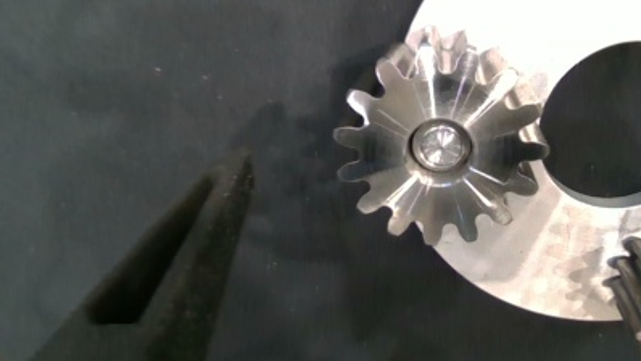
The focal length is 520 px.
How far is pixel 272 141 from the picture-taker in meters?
0.170

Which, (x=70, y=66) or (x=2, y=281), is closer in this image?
(x=70, y=66)

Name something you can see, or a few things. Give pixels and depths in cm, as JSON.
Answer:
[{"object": "large gear", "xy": [438, 144], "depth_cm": 11.5}]

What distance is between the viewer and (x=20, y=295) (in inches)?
8.60

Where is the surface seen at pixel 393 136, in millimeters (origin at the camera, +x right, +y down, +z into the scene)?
(17, -10, 116)

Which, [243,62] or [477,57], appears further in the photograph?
[243,62]

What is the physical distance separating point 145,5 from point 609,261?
16.2cm

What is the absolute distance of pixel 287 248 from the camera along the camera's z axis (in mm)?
186

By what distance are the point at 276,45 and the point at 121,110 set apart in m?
0.056

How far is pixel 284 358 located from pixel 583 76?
5.87 inches

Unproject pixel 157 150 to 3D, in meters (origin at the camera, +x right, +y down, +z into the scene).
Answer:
(-0.052, -0.010, 0.180)

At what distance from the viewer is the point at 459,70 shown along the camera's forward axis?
0.110m

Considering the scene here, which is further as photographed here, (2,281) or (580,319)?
(2,281)

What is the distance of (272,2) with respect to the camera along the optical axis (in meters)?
0.153

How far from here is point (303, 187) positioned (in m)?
0.175

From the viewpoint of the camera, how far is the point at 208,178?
115 millimetres

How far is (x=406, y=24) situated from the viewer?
0.147 m

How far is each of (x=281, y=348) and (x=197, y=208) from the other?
11.7 cm
